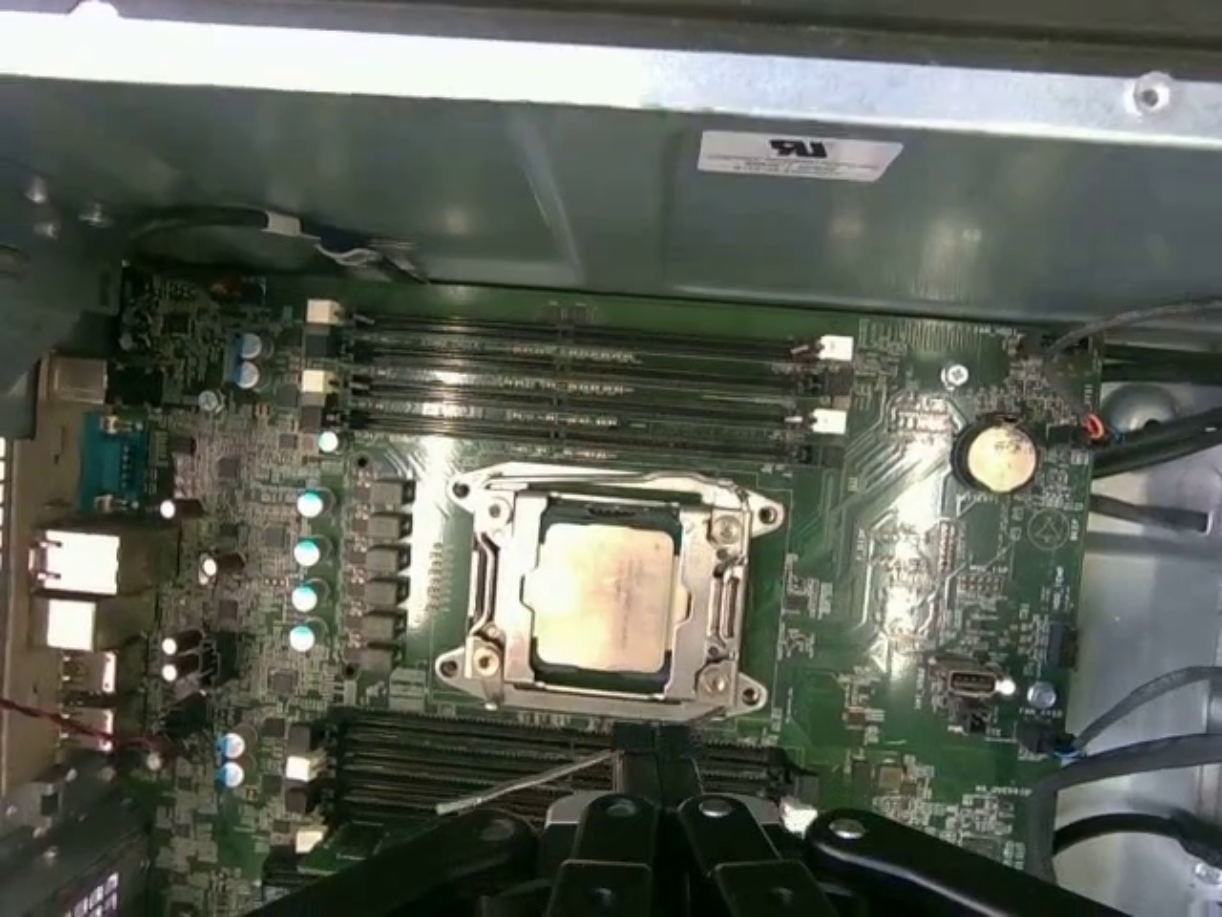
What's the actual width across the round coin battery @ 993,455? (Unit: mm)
about 24 millimeters
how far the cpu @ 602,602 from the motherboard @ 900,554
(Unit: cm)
about 9 centimeters
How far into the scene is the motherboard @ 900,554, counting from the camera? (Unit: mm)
about 232 millimeters
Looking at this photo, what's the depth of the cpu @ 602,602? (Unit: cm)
about 23 centimeters
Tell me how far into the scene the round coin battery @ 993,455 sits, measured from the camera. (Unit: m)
about 0.22 meters
